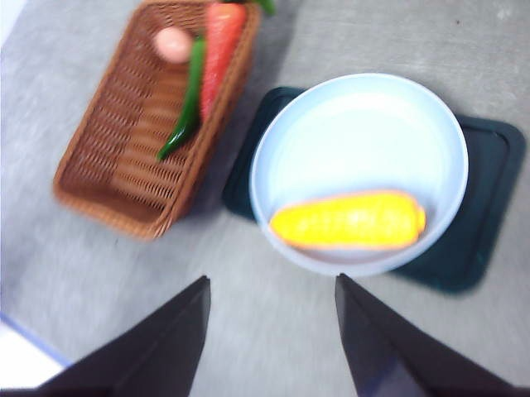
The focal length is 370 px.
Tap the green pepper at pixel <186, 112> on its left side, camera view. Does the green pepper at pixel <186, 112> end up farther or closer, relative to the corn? closer
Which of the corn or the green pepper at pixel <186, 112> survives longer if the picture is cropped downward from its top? the corn
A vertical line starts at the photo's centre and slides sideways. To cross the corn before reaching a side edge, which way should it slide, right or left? right
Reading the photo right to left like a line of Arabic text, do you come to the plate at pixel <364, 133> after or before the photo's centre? before
